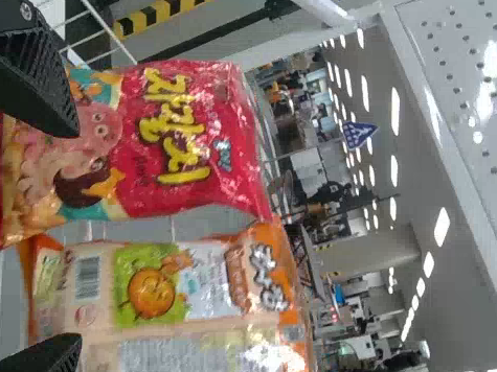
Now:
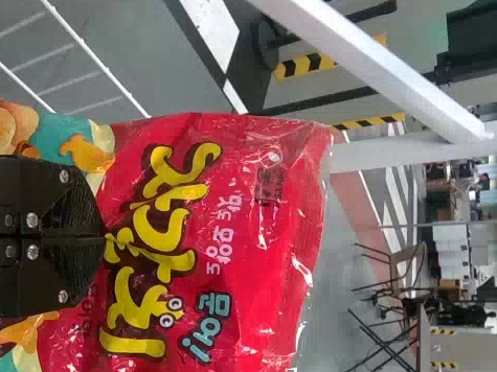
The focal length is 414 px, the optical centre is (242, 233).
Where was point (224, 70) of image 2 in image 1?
[63, 38]
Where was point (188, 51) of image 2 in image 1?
hidden
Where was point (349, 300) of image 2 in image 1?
hidden
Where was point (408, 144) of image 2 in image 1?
[304, 31]
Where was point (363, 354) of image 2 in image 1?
hidden
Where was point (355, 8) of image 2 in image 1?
out of view
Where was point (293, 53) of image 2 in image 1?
[126, 12]
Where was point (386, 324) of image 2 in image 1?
hidden
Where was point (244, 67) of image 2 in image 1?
[82, 32]
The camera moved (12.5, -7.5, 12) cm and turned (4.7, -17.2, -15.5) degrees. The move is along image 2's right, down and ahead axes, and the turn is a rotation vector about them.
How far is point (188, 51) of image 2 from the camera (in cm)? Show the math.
Same point in image 1: hidden, so can't triangulate
Estimated depth ≈ 208.4 cm
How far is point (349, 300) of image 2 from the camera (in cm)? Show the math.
Same point in image 1: hidden, so can't triangulate
Estimated depth ≈ 422.9 cm
